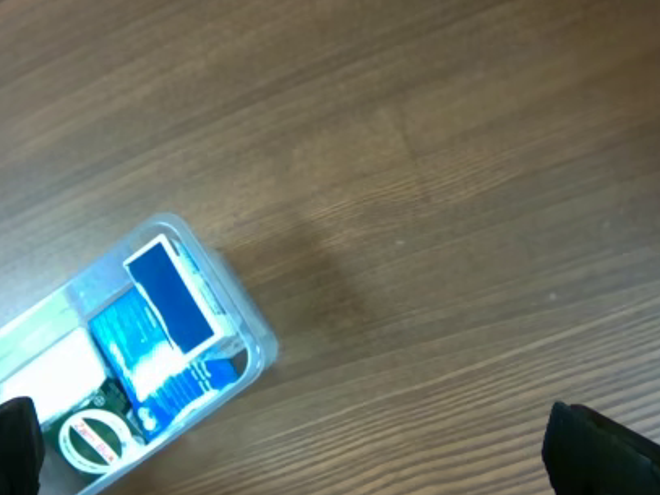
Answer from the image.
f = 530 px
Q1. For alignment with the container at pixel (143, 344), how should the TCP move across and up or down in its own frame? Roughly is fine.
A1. 13 cm left, 18 cm down.

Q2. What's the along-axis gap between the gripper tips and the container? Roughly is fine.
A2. About 26 cm.

